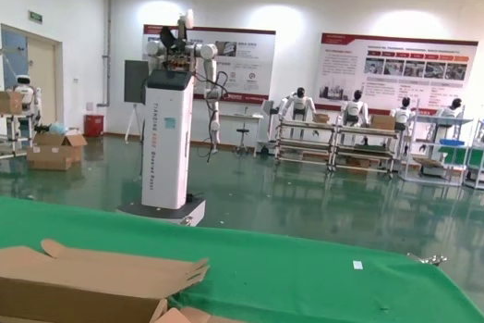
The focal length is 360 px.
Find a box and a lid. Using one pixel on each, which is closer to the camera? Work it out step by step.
Box: pixel (3, 102), depth ≈ 458.7 cm
Lid: pixel (112, 273), depth ≈ 56.3 cm
Compare the depths: 56.3 < 458.7
Closer: lid
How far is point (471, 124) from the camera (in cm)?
543.9
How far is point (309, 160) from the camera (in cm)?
611.4
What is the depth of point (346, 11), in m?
5.913
